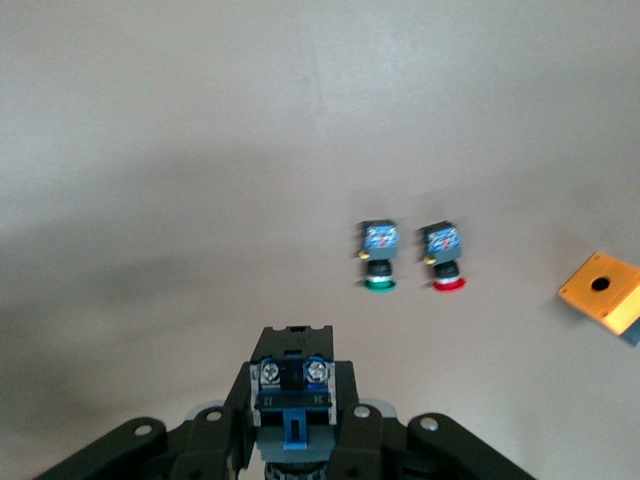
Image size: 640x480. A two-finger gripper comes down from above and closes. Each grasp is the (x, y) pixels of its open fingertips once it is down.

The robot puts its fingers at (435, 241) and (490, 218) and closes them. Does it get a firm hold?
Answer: No

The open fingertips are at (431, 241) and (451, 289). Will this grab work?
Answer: No

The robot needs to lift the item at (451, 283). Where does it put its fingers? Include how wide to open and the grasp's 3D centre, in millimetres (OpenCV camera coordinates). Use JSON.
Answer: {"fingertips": [[411, 261], [465, 245]], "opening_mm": 68, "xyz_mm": [138, 14, 459]}

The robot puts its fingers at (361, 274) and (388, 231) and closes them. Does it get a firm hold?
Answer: No

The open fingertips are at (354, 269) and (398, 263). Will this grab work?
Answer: Yes

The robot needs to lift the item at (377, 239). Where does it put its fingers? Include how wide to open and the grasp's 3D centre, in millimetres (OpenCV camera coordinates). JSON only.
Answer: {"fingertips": [[350, 255], [399, 251]], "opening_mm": 59, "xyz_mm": [61, 13, 448]}

